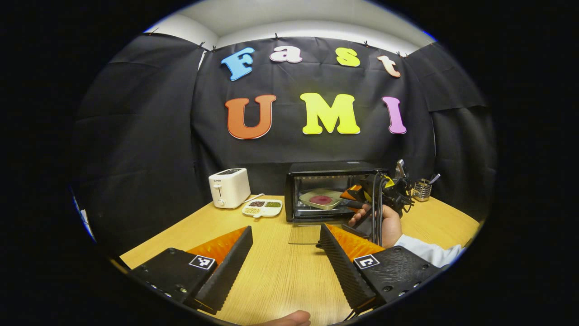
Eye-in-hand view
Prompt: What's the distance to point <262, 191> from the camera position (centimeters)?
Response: 80.1

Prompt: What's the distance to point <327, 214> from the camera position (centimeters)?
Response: 44.2

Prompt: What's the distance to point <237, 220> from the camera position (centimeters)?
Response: 46.8

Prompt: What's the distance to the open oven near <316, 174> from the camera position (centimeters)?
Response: 41.6

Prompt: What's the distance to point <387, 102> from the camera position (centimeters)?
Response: 68.1

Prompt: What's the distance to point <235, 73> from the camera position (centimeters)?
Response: 73.3

